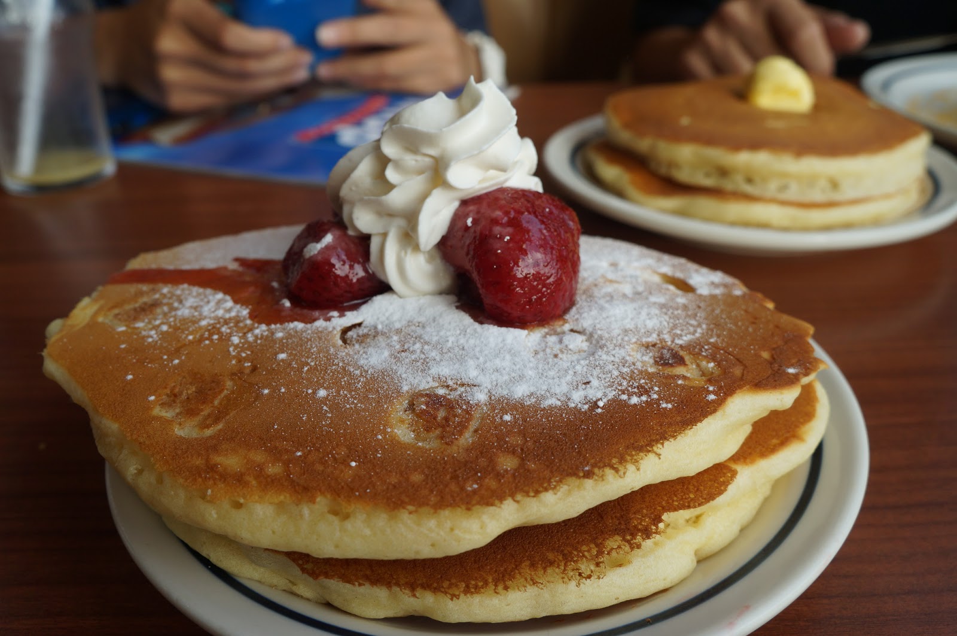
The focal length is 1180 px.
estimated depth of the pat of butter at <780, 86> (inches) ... 18
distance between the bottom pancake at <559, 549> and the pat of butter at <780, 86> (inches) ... 11
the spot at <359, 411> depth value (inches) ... 9
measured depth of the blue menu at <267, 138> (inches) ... 21
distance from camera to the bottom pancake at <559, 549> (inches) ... 9
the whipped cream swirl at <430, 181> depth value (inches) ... 11
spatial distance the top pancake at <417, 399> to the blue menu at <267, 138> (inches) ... 12
